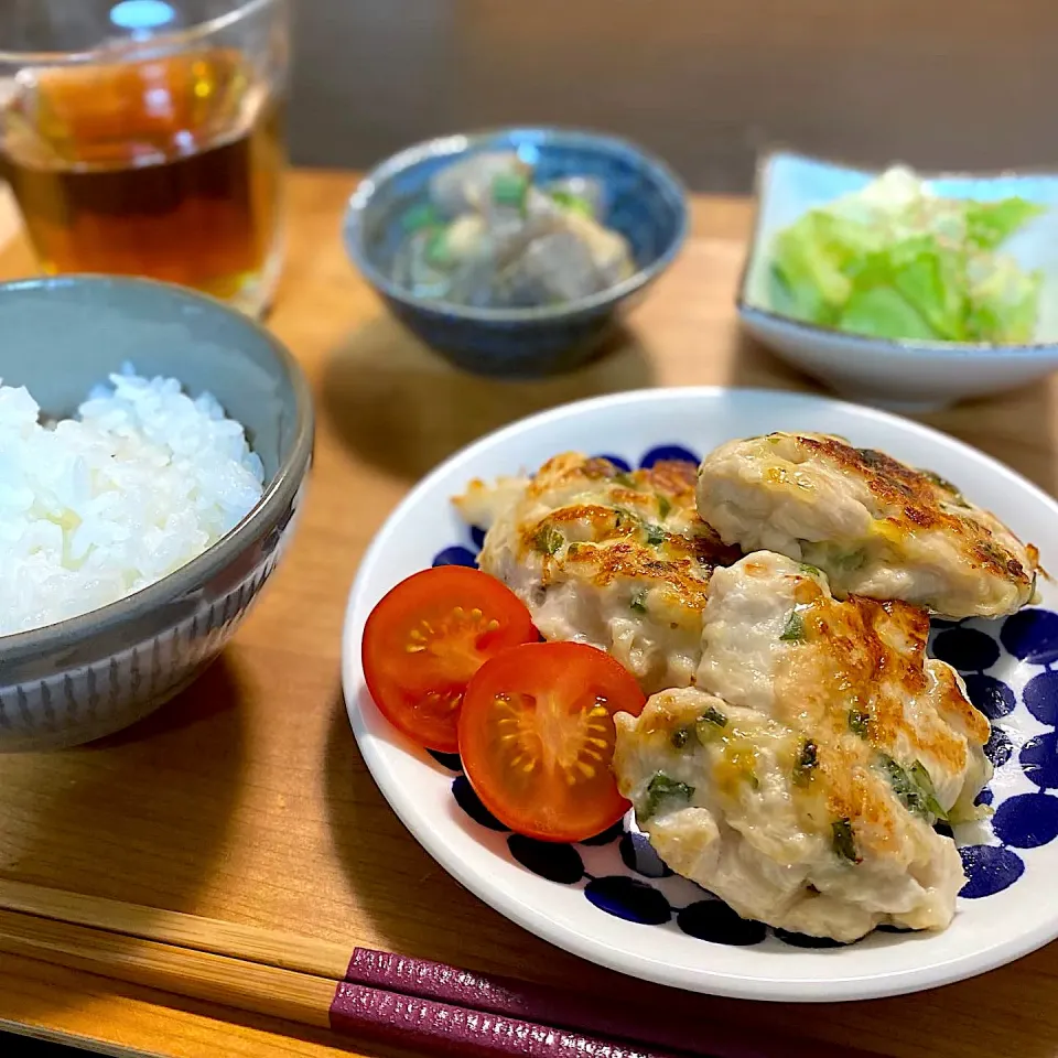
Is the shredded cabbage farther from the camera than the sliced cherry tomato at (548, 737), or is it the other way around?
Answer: the shredded cabbage
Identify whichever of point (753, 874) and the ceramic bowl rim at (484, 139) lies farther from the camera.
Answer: the ceramic bowl rim at (484, 139)
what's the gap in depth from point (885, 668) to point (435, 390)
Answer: about 14.5 centimeters
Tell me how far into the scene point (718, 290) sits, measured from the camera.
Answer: about 51.3 centimeters
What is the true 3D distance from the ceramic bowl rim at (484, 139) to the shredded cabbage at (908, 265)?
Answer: about 14.5 centimeters
